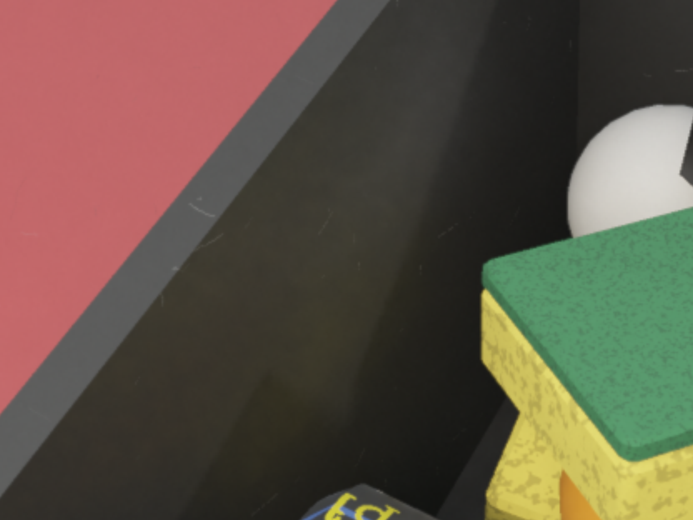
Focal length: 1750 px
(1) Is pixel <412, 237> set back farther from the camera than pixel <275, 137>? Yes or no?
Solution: yes
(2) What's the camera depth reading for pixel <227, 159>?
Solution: 362 mm
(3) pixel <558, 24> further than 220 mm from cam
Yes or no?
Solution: yes
